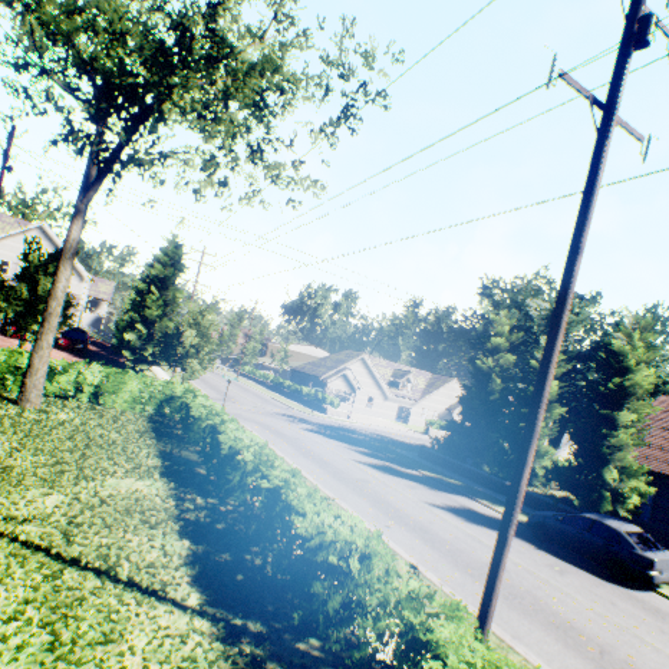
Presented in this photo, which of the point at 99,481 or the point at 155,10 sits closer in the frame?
the point at 99,481

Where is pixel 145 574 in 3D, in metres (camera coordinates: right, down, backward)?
(-3.36, 4.32, -7.96)

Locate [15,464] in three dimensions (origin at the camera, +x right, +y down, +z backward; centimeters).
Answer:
(-819, 341, -1188)

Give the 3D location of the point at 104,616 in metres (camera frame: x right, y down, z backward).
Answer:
(-3.37, 4.17, -6.51)

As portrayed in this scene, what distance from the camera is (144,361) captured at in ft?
127

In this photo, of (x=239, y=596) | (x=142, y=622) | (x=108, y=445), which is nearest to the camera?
(x=142, y=622)

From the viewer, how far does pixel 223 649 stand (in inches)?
247

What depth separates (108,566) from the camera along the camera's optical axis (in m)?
7.89

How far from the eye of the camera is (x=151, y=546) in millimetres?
9030

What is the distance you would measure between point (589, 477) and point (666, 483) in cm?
481

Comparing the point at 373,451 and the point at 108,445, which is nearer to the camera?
the point at 108,445

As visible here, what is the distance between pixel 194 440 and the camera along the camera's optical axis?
685 inches

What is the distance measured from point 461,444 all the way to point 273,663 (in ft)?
76.3

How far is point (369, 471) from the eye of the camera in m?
22.1

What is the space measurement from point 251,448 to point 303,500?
4.85 m

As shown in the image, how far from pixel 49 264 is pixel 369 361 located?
1585 inches

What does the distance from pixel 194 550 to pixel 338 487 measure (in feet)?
29.2

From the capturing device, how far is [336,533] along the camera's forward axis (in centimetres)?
732

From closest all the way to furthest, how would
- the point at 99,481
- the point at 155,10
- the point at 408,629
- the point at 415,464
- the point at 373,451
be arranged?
the point at 408,629, the point at 99,481, the point at 155,10, the point at 415,464, the point at 373,451

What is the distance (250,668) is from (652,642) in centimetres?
971

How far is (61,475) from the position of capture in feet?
38.5

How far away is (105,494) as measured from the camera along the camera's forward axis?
11156 millimetres

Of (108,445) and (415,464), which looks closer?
(108,445)
